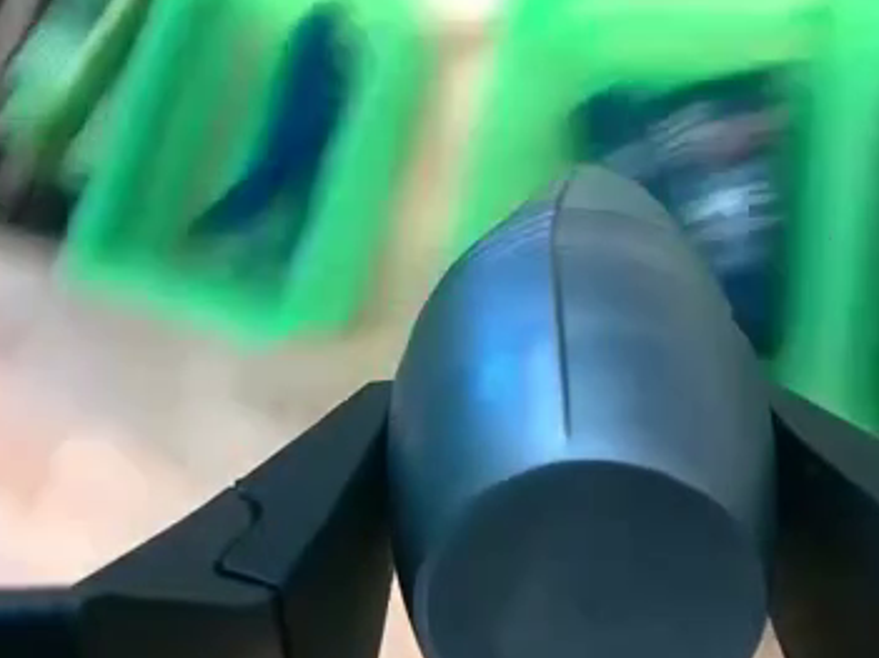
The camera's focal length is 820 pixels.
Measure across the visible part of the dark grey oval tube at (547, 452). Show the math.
Physical size ≈ 3.9 cm
Edge pixels: (389, 452), (772, 452)
Size in pixels = 772 - 389 = 383 px
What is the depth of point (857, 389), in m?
0.212
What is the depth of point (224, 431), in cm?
34.8
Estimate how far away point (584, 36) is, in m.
0.295
